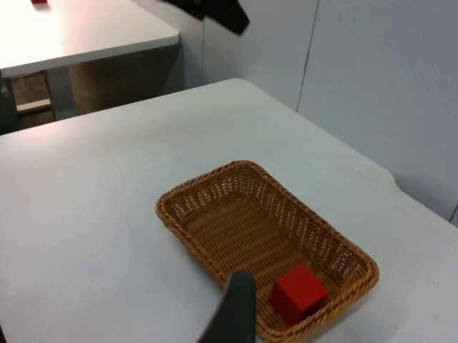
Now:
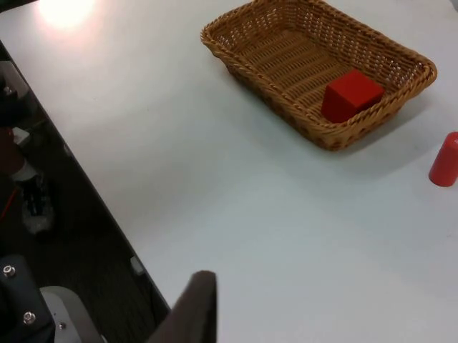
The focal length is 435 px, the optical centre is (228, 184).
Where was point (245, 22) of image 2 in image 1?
[201, 191]
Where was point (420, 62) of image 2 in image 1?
[363, 260]
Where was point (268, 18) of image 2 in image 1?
[223, 186]
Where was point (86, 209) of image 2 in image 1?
hidden
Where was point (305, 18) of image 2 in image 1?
[258, 190]
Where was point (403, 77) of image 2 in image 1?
[348, 269]
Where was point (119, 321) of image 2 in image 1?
out of view
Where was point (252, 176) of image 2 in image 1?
out of view
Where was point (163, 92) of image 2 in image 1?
[111, 261]
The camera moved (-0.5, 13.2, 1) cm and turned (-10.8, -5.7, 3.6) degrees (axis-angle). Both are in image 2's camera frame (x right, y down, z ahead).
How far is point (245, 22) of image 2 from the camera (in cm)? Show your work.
In image 1: (201, 191)
Lens distortion: small
Corrected for the turn = (201, 191) rotated by (10.8, 5.7, -3.6) degrees = (242, 109)
Shift in y = 109 - 22 = 87 px
Pixels from centre = 109 - 184 = -75 px
Depth = (focal length * move down - pixels from centre * move ahead) / shift = (435 * 13.2 - (-75) * 1) / 87 = (5742 - (-75)) / 87 = 5817 / 87 = 66.9 cm
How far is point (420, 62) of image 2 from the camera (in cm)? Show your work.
In image 1: (363, 260)
Lens distortion: small
Corrected for the turn = (363, 260) rotated by (10.8, 5.7, -3.6) degrees = (412, 168)
Shift in y = 168 - 62 = 106 px
Pixels from centre = 168 - 184 = -16 px
Depth = (focal length * move down - pixels from centre * move ahead) / shift = (435 * 13.2 - (-16) * 1) / 106 = (5742 - (-16)) / 106 = 5758 / 106 = 54.3 cm
